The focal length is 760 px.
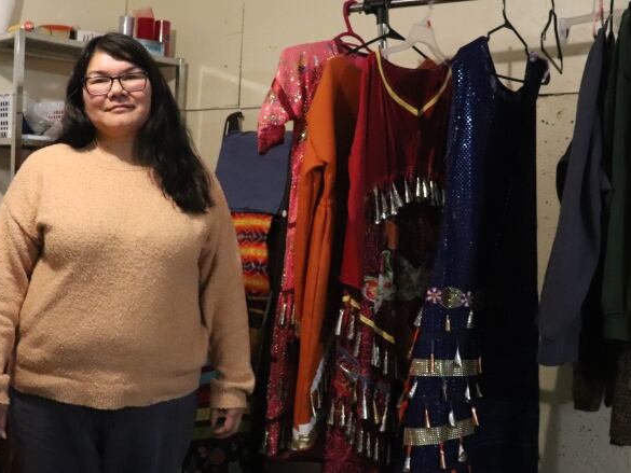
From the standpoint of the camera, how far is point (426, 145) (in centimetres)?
188

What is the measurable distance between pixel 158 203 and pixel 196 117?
1544 millimetres

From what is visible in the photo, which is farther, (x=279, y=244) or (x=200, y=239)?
(x=279, y=244)

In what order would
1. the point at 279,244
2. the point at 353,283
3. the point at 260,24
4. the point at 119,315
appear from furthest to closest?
1. the point at 260,24
2. the point at 279,244
3. the point at 353,283
4. the point at 119,315

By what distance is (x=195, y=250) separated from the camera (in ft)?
5.05

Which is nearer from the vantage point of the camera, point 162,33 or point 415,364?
point 415,364

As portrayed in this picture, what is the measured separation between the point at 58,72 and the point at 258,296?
4.03 ft

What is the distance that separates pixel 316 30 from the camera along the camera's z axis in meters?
2.62

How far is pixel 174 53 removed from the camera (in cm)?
306

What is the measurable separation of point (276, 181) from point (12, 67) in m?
1.11

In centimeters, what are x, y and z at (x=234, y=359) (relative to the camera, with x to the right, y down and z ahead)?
(-18, 27, 166)

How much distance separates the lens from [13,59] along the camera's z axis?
2.68 meters

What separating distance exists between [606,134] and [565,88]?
521 millimetres

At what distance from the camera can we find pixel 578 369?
175cm

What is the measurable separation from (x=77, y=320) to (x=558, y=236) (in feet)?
3.21

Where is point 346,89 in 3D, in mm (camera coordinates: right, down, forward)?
(81, -378, 1958)

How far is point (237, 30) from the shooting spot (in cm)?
285

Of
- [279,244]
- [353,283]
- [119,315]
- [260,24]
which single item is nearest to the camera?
[119,315]

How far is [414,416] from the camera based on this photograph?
1.63m

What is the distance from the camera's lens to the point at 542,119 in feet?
7.01

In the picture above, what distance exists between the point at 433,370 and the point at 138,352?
622 millimetres

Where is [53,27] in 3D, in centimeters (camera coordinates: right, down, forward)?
(-89, -71, 257)

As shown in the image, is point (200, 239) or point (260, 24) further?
point (260, 24)
